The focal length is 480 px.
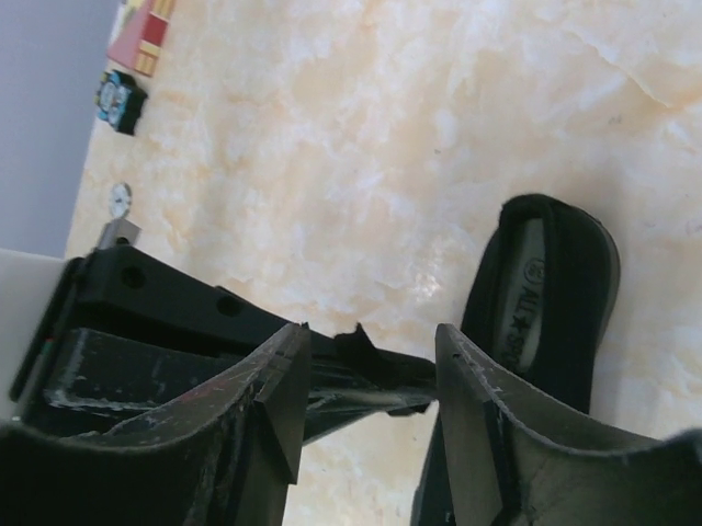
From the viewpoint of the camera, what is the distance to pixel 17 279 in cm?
15.7

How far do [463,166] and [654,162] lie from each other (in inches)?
3.99

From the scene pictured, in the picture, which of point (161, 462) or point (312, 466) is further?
point (312, 466)

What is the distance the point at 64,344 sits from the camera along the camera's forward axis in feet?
0.48

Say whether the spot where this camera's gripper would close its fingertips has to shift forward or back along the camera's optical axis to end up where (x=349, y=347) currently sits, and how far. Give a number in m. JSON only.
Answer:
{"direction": "forward", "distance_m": 0.024}

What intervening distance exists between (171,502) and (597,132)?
253 mm

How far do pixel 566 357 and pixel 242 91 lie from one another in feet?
1.11

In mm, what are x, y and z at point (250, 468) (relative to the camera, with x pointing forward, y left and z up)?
(85, 18, -37)

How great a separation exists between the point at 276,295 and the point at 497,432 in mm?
311

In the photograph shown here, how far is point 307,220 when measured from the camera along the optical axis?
0.36 m

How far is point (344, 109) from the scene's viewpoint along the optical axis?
34.2 centimetres

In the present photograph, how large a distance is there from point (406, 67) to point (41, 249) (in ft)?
1.81

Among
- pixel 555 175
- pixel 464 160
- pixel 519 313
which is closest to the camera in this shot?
pixel 519 313

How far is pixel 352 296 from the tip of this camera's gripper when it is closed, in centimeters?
18.0

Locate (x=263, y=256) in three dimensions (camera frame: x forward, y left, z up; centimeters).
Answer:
(38.6, 6.9, 0.5)

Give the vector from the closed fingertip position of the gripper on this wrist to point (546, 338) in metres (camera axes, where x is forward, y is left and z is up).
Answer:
(0.043, -0.076, -0.010)

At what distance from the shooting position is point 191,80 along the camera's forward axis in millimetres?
459

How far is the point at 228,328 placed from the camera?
167 mm

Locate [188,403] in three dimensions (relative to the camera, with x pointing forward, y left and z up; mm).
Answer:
(85, 29, -25)

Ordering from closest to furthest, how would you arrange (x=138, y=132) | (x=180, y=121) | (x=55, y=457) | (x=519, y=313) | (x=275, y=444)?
(x=55, y=457) → (x=275, y=444) → (x=519, y=313) → (x=180, y=121) → (x=138, y=132)

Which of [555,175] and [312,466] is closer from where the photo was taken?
[555,175]

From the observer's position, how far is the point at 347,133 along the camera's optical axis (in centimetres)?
33.9

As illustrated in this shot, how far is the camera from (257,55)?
1.320ft

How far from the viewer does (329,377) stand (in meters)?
0.17

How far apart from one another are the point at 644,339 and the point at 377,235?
6.62 inches

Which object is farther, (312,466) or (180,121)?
(180,121)

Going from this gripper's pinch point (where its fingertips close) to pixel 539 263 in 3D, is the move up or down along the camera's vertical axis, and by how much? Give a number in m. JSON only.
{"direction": "up", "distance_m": 0.021}
